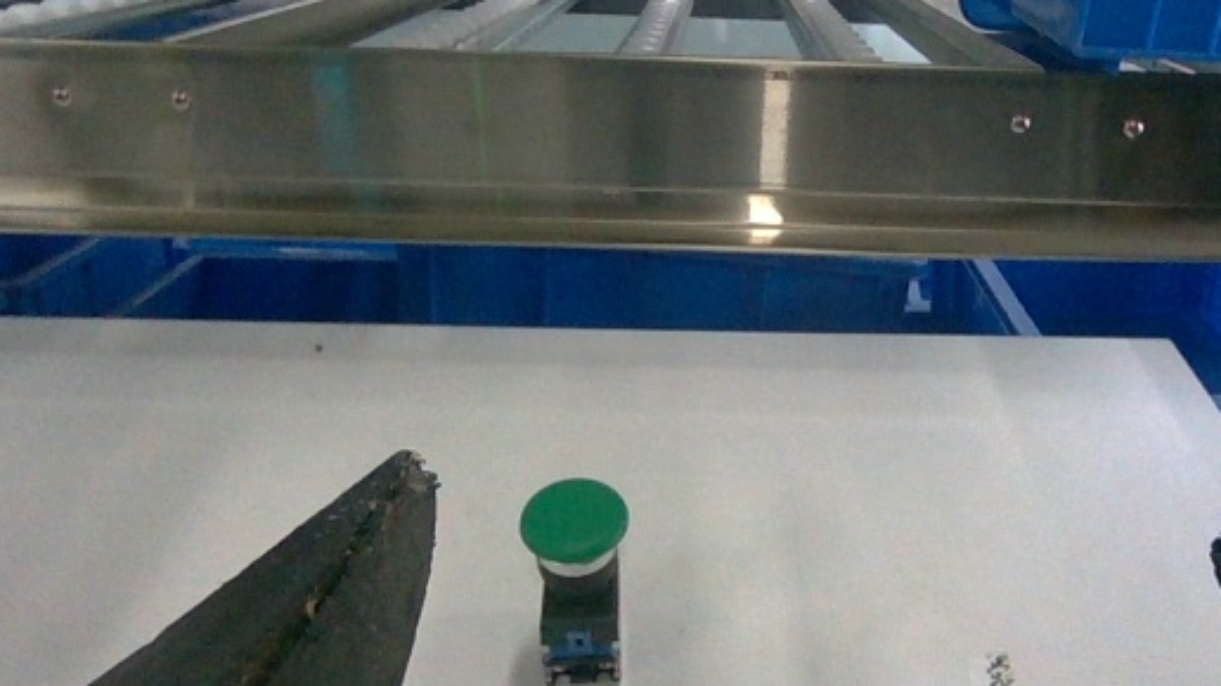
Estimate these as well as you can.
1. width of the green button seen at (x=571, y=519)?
approximately 37 mm
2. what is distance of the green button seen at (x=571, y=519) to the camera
approximately 332 mm
